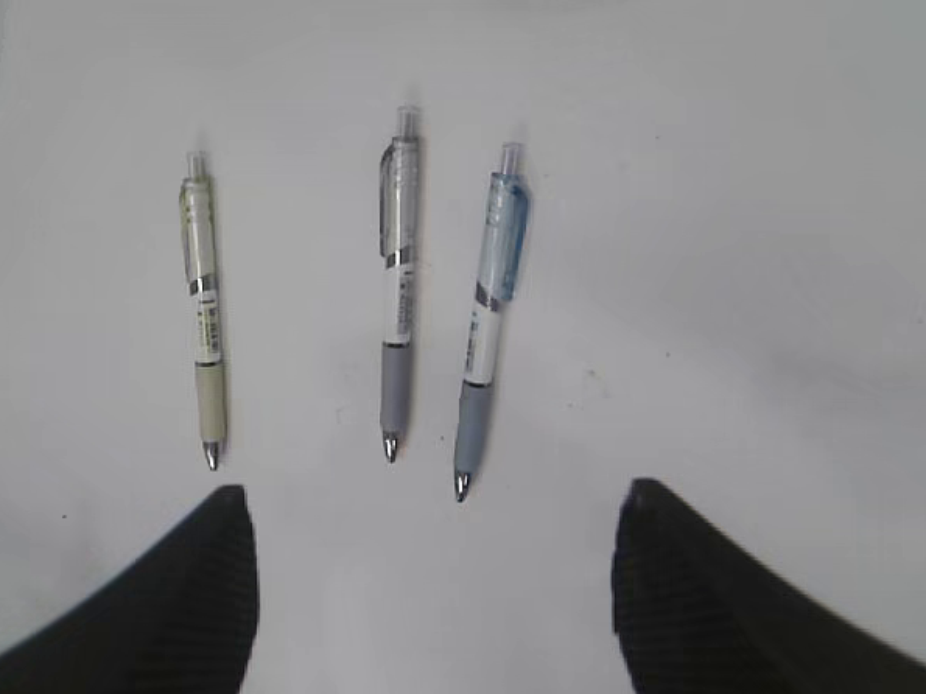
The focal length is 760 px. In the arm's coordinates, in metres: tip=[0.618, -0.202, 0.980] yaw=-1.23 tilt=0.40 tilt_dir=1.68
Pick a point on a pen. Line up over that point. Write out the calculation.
Pen: at (508, 195)
Going straight down, the gripper lands at: (611, 254)
Offset right in the image: about -0.039 m
Offset up in the image: about 0.021 m
Image right, in the arm's axes = (cos(yaw), sin(yaw)) = (cos(-1.23), sin(-1.23)) = (0.334, -0.942)
Image up, in the arm's axes = (-sin(yaw), cos(yaw)) = (0.942, 0.334)
Move = offset right * image right + offset up * image up = -0.039 * (0.334, -0.942) + 0.021 * (0.942, 0.334) = (0.007, 0.044) m
New position = tip + move = (0.618, -0.202) + (0.007, 0.044) = (0.625, -0.158) m
Length of the move = sqrt(0.007^2 + 0.044^2) = 0.045 m
Lined up already (within 0.02 m)? 0.045 >= 0.02, so no
